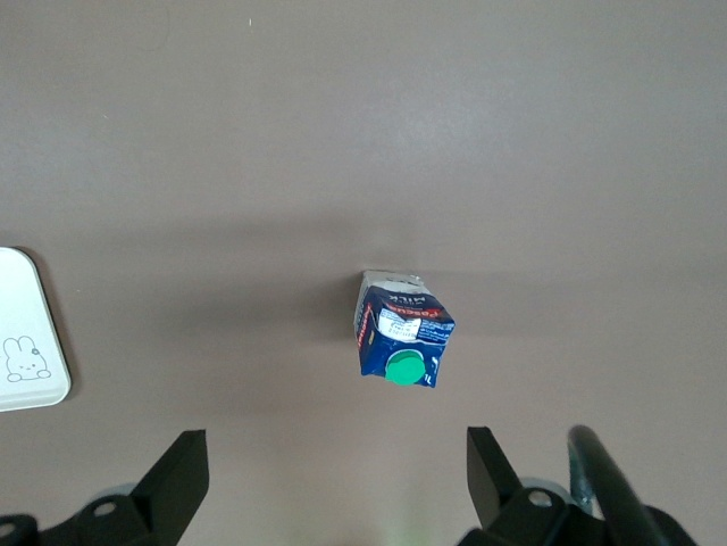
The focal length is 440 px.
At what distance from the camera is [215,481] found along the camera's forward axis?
25.20 inches

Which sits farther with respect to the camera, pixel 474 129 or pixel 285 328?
pixel 285 328

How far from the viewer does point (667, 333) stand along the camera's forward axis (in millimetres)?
584

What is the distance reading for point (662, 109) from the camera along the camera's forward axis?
0.516m

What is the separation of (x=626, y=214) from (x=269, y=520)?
658 mm

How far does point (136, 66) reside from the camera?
1.657 feet

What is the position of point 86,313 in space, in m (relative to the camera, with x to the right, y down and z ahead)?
(-0.370, 0.051, 0.577)

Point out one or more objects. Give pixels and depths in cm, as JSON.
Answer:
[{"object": "milk", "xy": [400, 338], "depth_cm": 36.7}, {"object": "tray", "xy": [28, 341], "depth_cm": 57.9}]

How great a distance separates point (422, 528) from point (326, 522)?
0.145 meters

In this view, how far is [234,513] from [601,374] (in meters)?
0.568

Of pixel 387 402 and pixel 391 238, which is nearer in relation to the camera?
pixel 391 238

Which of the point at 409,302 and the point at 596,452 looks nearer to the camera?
the point at 596,452

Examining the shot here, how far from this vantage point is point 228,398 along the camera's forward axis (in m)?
0.608

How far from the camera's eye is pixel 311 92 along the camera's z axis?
1.681 ft

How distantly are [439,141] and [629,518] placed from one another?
481 millimetres

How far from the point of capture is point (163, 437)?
622 millimetres

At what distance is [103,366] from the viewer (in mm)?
595

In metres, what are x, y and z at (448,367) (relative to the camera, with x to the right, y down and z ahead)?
(0.111, 0.126, 0.596)
